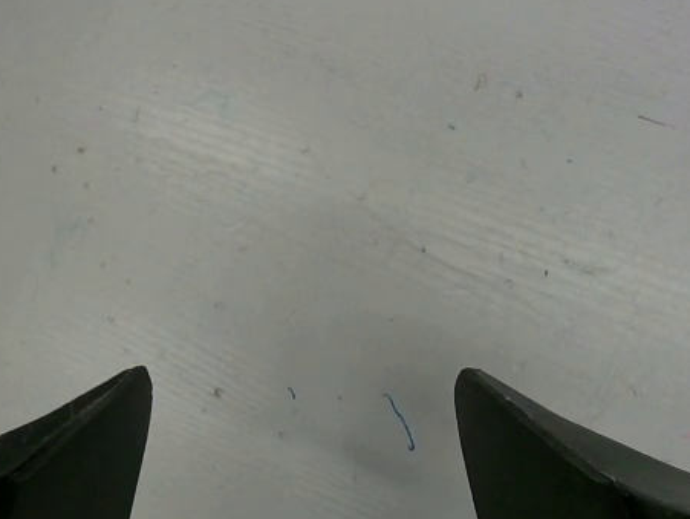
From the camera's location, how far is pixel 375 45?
248 mm

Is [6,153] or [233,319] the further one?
[6,153]

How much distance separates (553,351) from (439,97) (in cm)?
10.6

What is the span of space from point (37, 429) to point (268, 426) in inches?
5.83

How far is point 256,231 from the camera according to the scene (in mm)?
247

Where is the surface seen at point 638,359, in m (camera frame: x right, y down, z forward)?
(0.106, 0.036, 0.222)

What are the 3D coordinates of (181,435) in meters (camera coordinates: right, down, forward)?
(-0.068, 0.073, 0.242)

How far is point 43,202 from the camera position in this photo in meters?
0.263

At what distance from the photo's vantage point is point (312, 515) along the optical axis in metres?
0.232

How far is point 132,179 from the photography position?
258mm

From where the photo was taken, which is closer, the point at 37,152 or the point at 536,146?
the point at 536,146

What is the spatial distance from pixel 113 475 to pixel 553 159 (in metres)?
0.190

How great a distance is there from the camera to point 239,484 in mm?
237

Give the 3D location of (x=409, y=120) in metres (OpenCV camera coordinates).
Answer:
(0.025, -0.054, 0.243)

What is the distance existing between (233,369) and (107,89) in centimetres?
13.5

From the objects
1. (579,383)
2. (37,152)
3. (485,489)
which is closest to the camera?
(485,489)

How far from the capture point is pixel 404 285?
236 millimetres

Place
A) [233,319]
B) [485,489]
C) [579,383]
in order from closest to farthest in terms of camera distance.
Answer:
[485,489] < [579,383] < [233,319]

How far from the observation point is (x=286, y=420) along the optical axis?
23.7 cm

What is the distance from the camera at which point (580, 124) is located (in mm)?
234

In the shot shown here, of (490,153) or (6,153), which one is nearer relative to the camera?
(490,153)

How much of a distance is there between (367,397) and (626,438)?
0.312 ft
